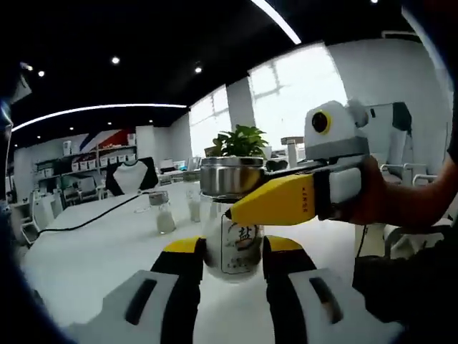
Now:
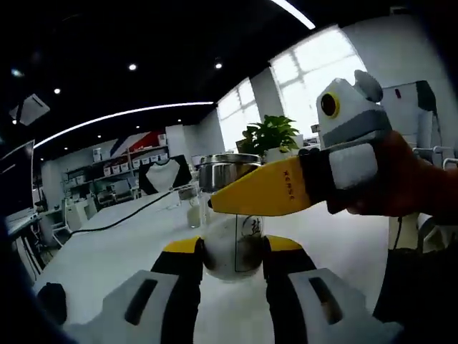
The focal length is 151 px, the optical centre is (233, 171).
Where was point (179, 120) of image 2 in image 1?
[150, 121]
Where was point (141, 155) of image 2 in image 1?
[109, 153]
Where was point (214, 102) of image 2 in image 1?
[187, 106]
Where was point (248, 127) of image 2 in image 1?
[219, 135]
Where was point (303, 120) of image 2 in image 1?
[273, 133]
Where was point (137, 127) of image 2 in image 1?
[109, 123]
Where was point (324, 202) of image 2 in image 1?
hidden
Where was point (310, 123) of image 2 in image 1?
[280, 136]
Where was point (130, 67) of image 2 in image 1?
[113, 60]
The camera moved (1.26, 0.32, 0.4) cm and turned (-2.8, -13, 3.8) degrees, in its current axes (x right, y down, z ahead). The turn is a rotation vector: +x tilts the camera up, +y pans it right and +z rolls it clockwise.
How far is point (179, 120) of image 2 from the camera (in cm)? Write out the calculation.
Match in image 1: (150, 121)
Lens distortion: too large to triangulate
Depth by eye ≈ 513.5 cm
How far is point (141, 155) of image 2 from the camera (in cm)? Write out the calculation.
Match in image 1: (109, 153)
Lens distortion: too large to triangulate
Depth by eye ≈ 431.4 cm
